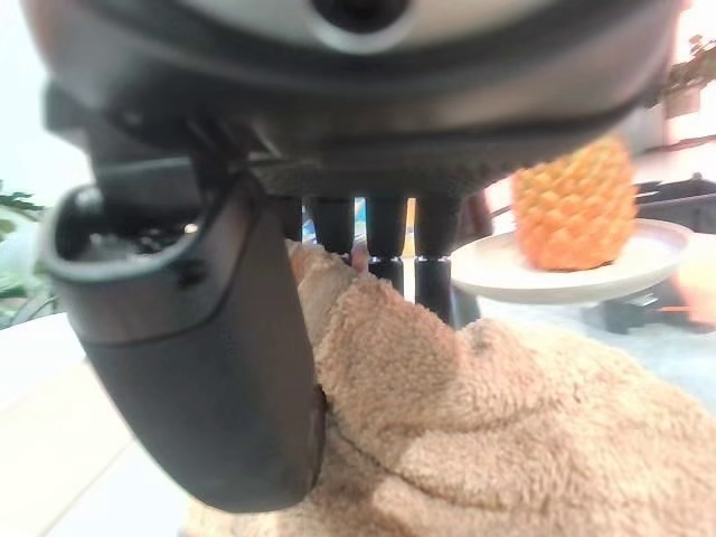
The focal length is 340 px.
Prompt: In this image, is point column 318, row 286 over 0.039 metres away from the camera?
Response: yes

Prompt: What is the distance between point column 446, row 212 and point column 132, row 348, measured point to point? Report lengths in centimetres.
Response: ~9.4 centimetres

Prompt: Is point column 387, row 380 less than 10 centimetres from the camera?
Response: yes

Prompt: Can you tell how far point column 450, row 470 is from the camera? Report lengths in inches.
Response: Maybe 2.7 inches.

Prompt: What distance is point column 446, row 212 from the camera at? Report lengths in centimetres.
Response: I'd say 11.1 centimetres.

